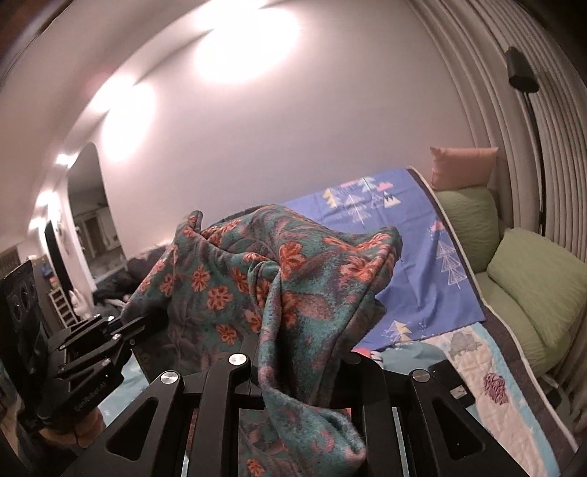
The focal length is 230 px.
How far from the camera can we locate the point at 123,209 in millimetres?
1373

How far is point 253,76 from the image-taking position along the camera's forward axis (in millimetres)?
958

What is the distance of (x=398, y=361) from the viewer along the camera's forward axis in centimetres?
49.3

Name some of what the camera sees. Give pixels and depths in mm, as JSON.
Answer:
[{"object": "bed", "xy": [473, 363], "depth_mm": 415}]

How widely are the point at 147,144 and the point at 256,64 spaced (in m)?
0.898

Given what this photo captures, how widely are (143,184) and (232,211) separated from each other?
745 mm

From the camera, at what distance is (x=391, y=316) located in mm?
706

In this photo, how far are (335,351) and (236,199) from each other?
4.057 feet

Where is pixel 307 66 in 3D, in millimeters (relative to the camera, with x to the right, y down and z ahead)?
(80, -1019, 898)

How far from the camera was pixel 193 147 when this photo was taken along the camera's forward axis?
1.151m

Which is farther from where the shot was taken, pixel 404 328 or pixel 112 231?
pixel 112 231

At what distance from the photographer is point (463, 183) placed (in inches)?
31.23

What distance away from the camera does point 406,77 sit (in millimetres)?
818

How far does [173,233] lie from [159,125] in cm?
76.1

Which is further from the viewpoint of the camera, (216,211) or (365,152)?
(216,211)

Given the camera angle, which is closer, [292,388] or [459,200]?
[292,388]

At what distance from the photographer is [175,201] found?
1.271 meters

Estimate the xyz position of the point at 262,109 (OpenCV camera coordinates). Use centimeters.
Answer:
(-16.3, -79.4, 102.6)
